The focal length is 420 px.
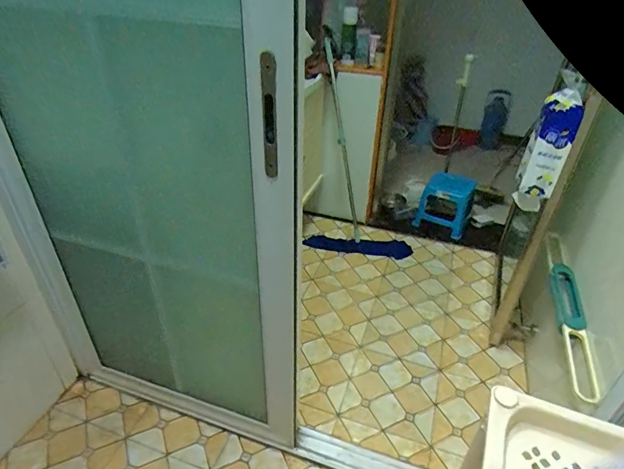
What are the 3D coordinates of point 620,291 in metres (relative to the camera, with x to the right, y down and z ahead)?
(0.991, 0.185, 1.347)

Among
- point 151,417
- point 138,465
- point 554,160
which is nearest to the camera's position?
point 554,160

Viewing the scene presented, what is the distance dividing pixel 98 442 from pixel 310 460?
72.2 cm

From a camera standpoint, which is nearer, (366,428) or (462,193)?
(366,428)

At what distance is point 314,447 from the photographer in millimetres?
1376

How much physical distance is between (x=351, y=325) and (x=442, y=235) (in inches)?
38.06

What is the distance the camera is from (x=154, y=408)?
151.4 centimetres

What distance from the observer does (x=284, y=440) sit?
1.375 metres

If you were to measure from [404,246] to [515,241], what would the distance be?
1.947ft

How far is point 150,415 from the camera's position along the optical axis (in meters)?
1.504

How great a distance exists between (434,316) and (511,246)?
57.0 centimetres

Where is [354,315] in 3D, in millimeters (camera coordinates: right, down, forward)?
(195, 375, 1946)

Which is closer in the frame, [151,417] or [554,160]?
[554,160]

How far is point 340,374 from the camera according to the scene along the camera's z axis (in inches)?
64.43

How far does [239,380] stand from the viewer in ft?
4.634

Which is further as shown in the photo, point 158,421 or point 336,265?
point 336,265

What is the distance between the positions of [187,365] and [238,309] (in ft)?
1.093

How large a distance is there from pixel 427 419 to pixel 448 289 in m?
0.731

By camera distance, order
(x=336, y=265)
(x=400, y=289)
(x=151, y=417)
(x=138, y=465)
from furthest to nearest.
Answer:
(x=336, y=265), (x=400, y=289), (x=151, y=417), (x=138, y=465)

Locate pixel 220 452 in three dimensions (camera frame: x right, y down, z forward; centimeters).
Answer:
(-29.9, 70.8, 136.5)

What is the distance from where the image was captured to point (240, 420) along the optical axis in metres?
1.417

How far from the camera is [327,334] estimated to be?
1848 millimetres

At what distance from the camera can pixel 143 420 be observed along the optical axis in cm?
148.1
